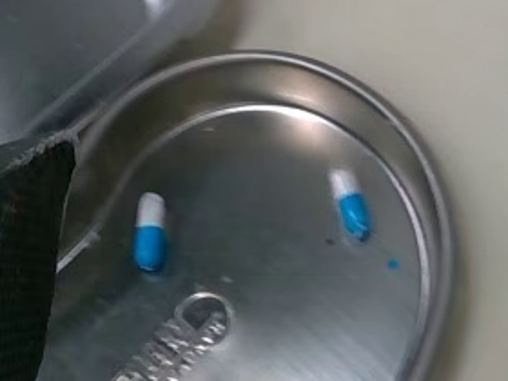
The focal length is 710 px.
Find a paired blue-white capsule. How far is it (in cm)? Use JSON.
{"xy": [151, 209], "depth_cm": 20.1}
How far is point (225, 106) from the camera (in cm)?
21.5
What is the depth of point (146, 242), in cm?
19.4
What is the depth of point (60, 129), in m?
0.20
